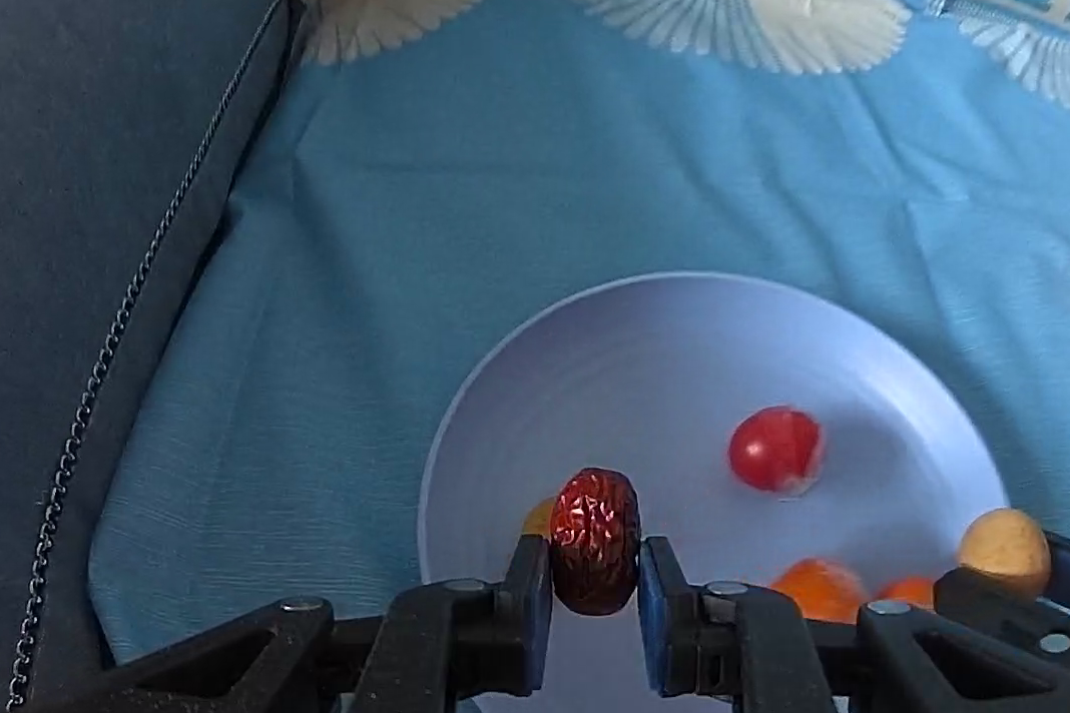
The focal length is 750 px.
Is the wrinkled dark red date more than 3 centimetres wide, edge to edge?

no

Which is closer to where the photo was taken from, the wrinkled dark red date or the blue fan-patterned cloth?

wrinkled dark red date

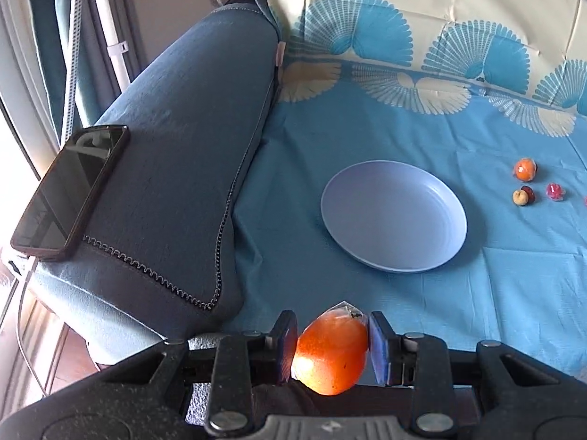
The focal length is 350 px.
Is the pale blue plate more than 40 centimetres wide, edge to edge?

no

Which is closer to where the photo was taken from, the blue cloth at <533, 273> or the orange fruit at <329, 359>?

orange fruit

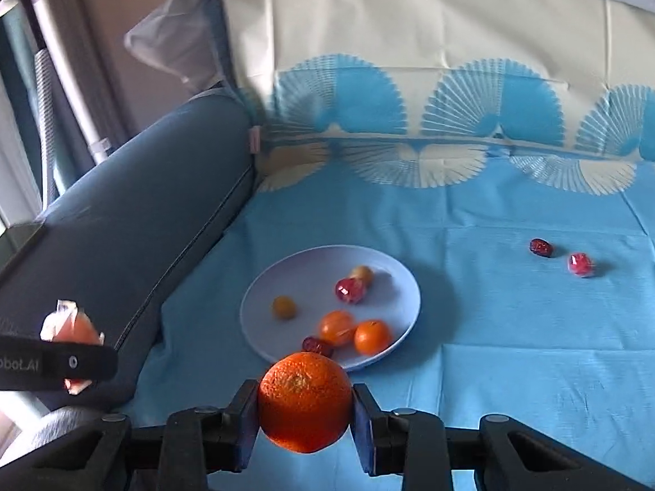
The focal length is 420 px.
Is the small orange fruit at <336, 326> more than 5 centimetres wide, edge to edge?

no

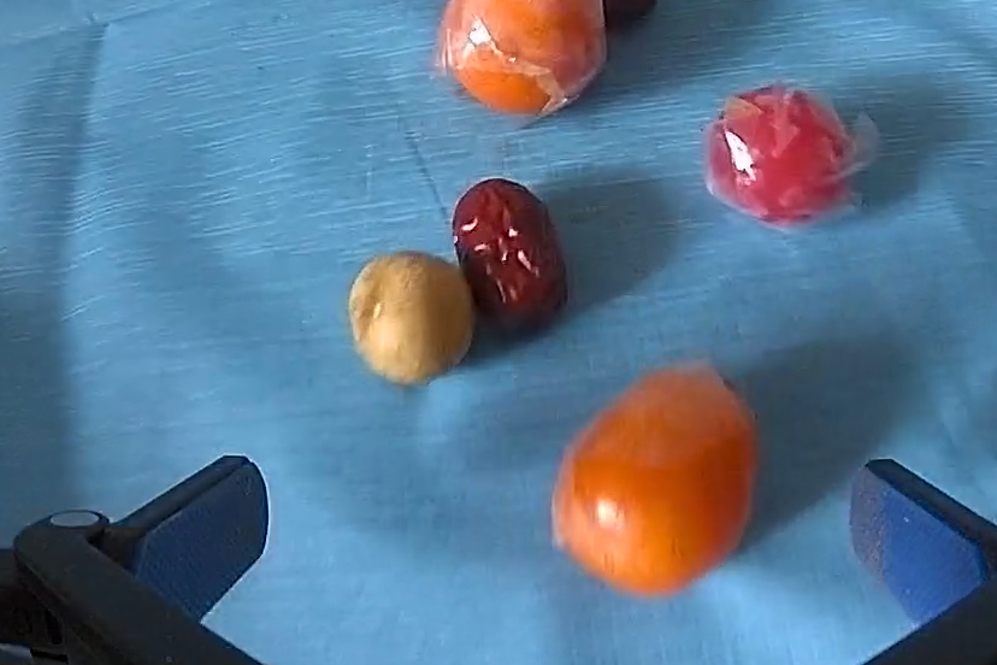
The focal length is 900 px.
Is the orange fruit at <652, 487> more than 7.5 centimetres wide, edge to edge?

no

